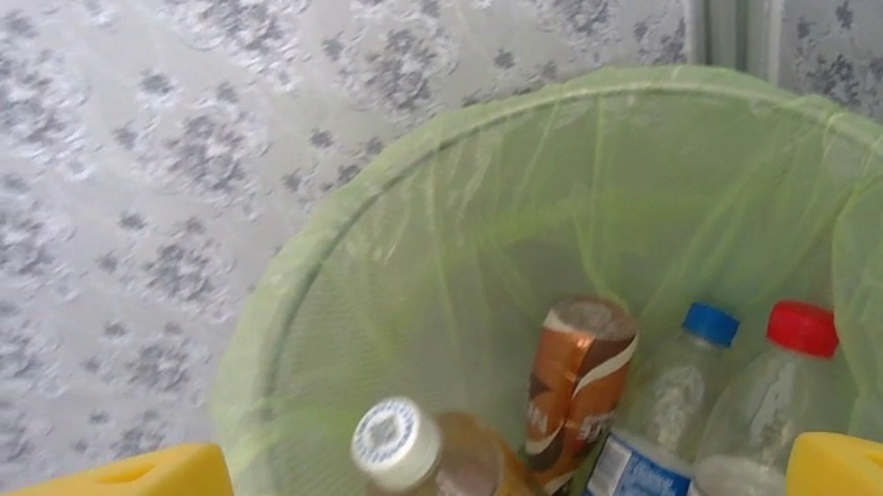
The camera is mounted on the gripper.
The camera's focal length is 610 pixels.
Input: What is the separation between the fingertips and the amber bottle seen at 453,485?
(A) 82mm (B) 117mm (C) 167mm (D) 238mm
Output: C
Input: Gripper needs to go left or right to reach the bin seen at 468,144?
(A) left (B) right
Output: A
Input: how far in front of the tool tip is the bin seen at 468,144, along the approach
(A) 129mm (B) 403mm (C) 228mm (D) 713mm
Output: C
